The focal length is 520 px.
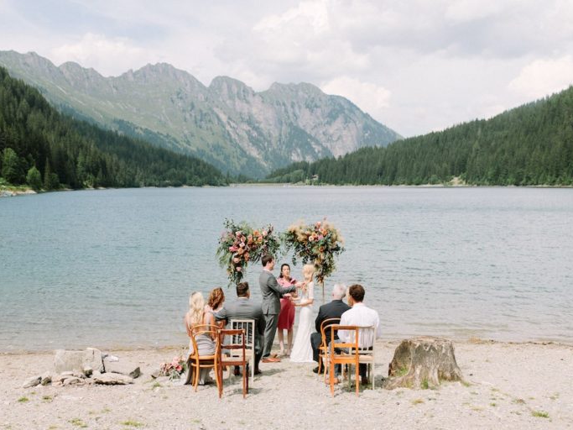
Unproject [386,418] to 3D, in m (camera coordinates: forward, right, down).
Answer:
(9.95, 1.90, 3.87)

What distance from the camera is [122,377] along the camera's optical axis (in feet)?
41.3

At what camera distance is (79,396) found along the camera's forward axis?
37.5 feet

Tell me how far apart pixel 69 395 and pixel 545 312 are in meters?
20.5

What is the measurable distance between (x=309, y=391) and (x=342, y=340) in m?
1.37

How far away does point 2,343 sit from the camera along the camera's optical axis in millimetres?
18393

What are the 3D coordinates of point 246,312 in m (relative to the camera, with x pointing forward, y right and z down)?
(12.45, -0.96, 2.32)

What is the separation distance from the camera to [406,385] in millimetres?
11610

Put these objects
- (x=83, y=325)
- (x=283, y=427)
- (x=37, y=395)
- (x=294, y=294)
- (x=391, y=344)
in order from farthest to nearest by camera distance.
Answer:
(x=83, y=325) → (x=391, y=344) → (x=294, y=294) → (x=37, y=395) → (x=283, y=427)

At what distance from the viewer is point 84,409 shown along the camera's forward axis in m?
10.6

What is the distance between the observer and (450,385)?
455 inches

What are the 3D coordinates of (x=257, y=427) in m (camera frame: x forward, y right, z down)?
(9.74, -0.53, 3.96)

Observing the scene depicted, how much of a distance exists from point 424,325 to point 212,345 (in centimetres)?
1193

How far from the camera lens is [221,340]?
11.7m

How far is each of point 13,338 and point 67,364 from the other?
311 inches

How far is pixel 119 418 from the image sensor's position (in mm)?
10077

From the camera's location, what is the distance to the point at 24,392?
11.8 meters

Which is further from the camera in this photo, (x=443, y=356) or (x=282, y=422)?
(x=443, y=356)

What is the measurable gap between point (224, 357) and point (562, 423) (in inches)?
276

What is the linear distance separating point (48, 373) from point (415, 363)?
8683mm

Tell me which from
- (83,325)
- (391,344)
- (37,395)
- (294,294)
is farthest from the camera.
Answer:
(83,325)

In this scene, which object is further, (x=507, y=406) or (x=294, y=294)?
(x=294, y=294)
